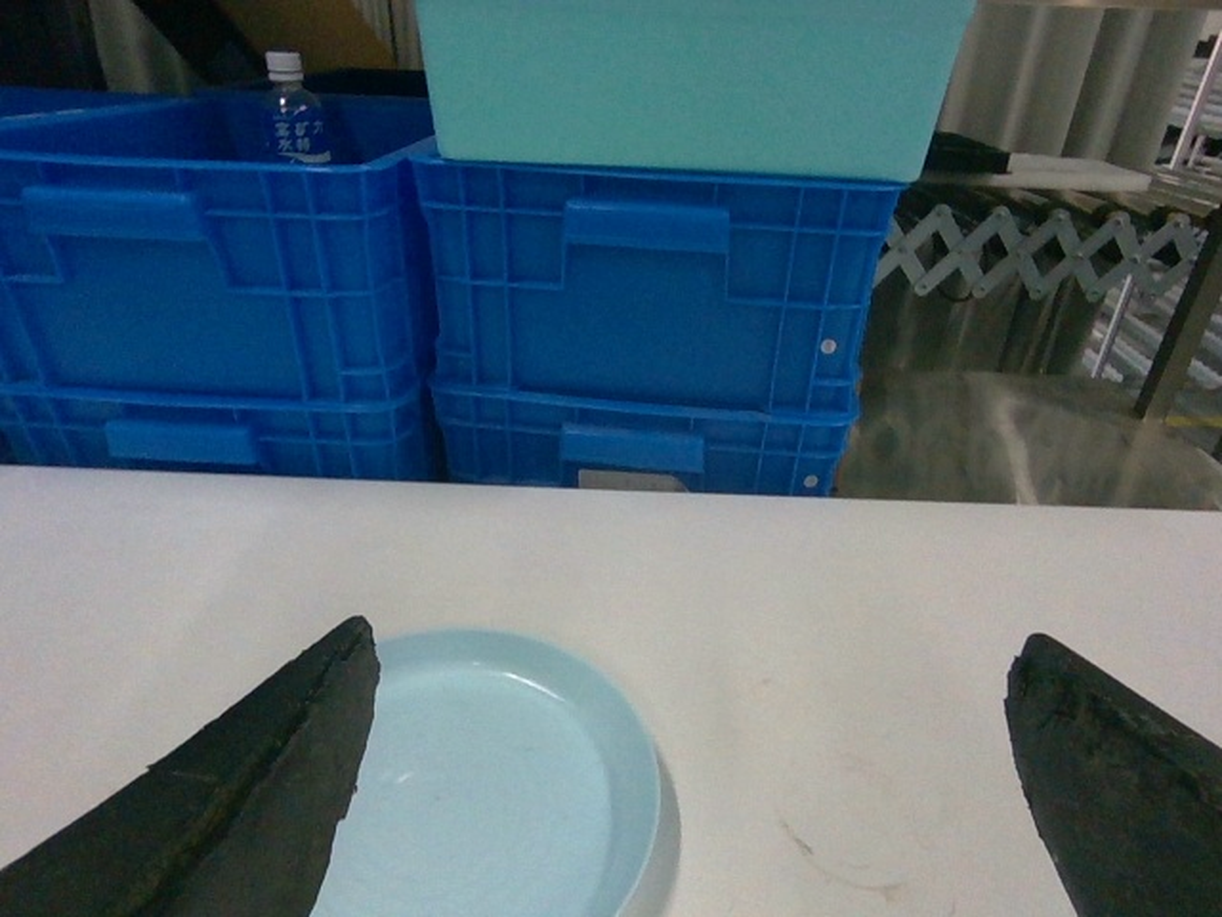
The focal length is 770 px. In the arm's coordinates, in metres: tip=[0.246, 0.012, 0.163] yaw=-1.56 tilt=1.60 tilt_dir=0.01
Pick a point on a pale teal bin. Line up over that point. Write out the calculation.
Pale teal bin: pixel (688, 79)
Spot straight below the gripper: below the image
Error right in the image ≈ 0.020 m
Error up in the image ≈ 0.416 m
Image right, in the arm's axes = (cos(yaw), sin(yaw)) = (cos(-1.56), sin(-1.56)) = (0.011, -1.000)
Image up, in the arm's axes = (-sin(yaw), cos(yaw)) = (1.000, 0.011)
Move = error right × image right + error up × image up = 0.020 × (0.011, -1.000) + 0.416 × (1.000, 0.011) = (0.416, -0.015) m
Goal = tip + move = (0.246, 0.012) + (0.416, -0.015) = (0.662, -0.003) m
Distance to move = √(0.416² + (-0.015)²) = 0.416 m
Lined up before moving (within 0.02 m)? 0.416 ≥ 0.02, so no
